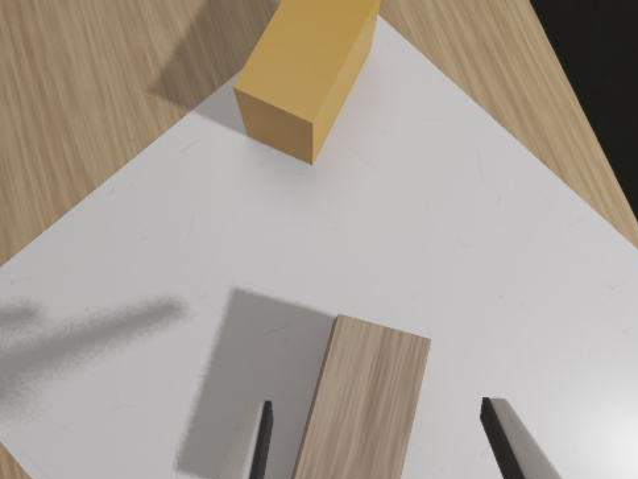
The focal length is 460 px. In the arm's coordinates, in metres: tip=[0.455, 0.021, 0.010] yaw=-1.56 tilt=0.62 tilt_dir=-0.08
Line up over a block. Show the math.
Block: pixel (359, 417)
Spot straight below the gripper: (356, 390)
Error right in the image ≈ 0.001 m
Error up in the image ≈ -0.010 m
Image right, in the arm's axes = (cos(yaw), sin(yaw)) = (cos(-1.56), sin(-1.56)) = (0.011, -1.000)
Image up, in the arm's axes = (-sin(yaw), cos(yaw)) = (1.000, 0.011)
Move = error right * image right + error up * image up = 0.001 * (0.011, -1.000) + (-0.010) * (1.000, 0.011) = (-0.010, -0.001) m
Goal = tip + move = (0.455, 0.021) + (-0.010, -0.001) = (0.445, 0.020) m
Distance to move = sqrt((-0.010)^2 + (-0.001)^2) = 0.010 m
Lined up already (within 0.02 m)? 0.010 < 0.02, so yes
